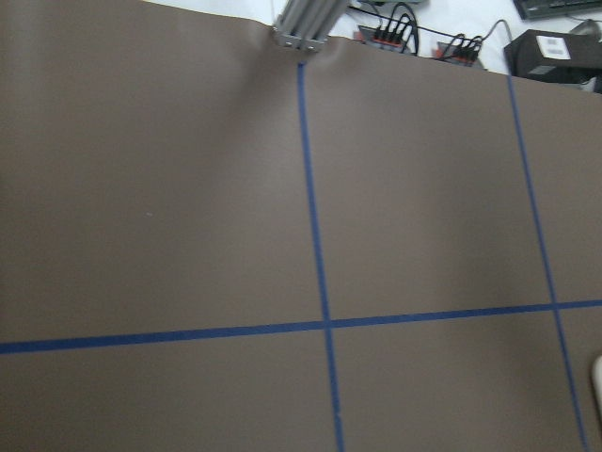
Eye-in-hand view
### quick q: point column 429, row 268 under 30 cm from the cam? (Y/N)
N

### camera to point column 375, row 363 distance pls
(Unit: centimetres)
55.1 cm

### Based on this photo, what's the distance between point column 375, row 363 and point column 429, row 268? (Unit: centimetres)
15.6 cm

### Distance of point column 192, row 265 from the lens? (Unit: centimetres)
49.5 cm

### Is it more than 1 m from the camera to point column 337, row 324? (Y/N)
N

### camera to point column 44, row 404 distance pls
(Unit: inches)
16.4 in

